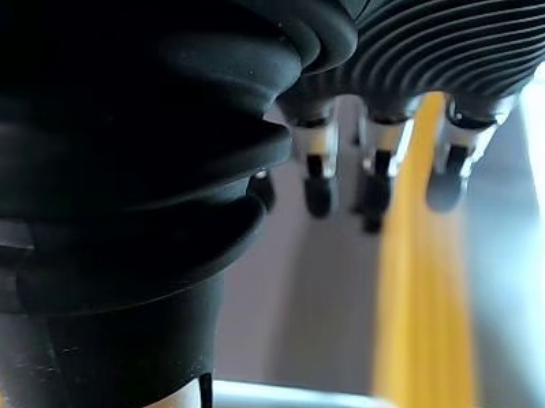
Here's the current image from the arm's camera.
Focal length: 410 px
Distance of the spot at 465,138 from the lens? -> Approximately 0.125 metres.
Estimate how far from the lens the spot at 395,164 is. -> Approximately 0.157 metres.
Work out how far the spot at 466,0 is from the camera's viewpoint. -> Approximately 0.074 metres.
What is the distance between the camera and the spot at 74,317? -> Approximately 0.064 metres.
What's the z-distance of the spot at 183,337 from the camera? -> Approximately 0.075 metres.
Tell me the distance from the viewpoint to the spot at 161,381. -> Approximately 0.075 metres.
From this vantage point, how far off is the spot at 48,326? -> Approximately 0.065 metres.
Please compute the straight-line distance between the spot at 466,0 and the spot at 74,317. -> Approximately 0.083 metres.
